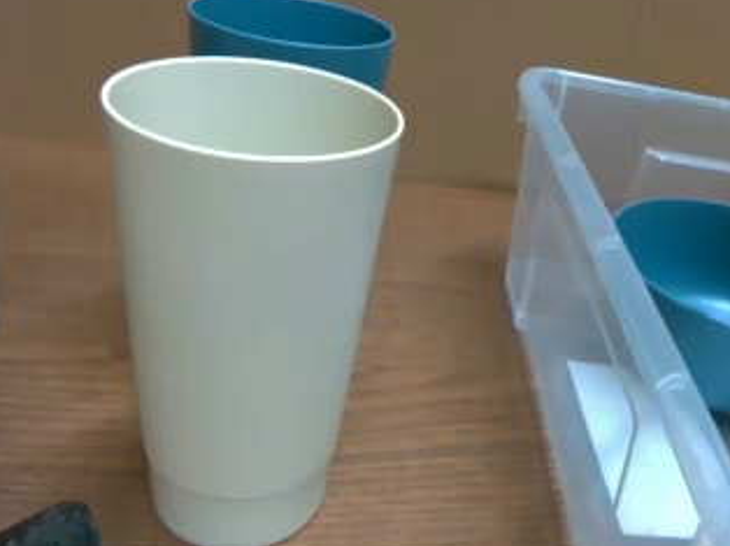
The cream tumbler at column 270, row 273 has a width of 74 millimetres.
